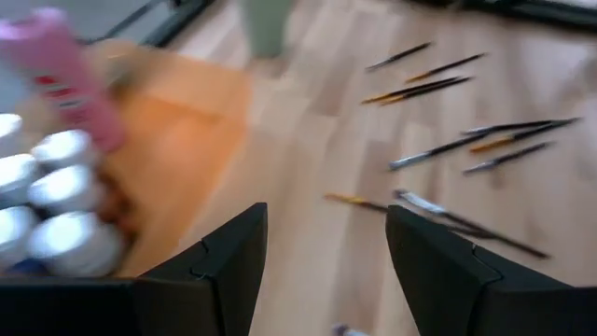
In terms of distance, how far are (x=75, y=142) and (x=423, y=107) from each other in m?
0.384

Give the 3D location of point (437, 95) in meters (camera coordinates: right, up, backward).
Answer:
(0.192, 0.105, -0.422)

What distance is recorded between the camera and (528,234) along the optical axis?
0.303 meters

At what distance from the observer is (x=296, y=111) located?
1.268 ft

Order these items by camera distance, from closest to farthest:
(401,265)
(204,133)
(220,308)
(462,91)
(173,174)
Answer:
(220,308) → (401,265) → (173,174) → (204,133) → (462,91)

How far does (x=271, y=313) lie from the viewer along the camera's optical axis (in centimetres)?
24.6

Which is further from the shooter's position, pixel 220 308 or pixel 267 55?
pixel 267 55

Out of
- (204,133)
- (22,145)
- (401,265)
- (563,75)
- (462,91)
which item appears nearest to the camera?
(401,265)

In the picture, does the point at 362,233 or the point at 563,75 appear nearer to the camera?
the point at 362,233

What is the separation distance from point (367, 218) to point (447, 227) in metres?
0.080

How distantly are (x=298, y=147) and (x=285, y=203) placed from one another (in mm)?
76

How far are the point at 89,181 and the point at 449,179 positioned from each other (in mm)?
338

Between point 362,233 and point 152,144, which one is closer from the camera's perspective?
point 362,233

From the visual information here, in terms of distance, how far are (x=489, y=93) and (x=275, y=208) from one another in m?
0.356

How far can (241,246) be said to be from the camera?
0.244 ft

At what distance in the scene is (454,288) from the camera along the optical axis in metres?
0.067

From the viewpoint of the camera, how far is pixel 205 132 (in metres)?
0.356

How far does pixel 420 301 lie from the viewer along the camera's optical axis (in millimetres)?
83

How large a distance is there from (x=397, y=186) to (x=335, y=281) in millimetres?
127

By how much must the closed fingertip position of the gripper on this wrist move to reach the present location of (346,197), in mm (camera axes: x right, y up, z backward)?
(38, -9, -206)

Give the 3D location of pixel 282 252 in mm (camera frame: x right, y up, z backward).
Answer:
(-17, -75, -277)

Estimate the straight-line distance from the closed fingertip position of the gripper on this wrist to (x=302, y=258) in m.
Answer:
0.176

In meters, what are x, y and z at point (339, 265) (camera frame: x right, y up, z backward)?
(0.035, -0.086, -0.273)

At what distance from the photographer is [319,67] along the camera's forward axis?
44.4 cm

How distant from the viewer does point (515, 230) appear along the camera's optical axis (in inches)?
11.99

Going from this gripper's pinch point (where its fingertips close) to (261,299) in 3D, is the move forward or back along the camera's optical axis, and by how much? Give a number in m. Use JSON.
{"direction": "forward", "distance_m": 0.143}

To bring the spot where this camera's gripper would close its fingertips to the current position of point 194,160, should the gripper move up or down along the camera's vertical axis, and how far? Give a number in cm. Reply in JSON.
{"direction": "up", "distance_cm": 3.1}
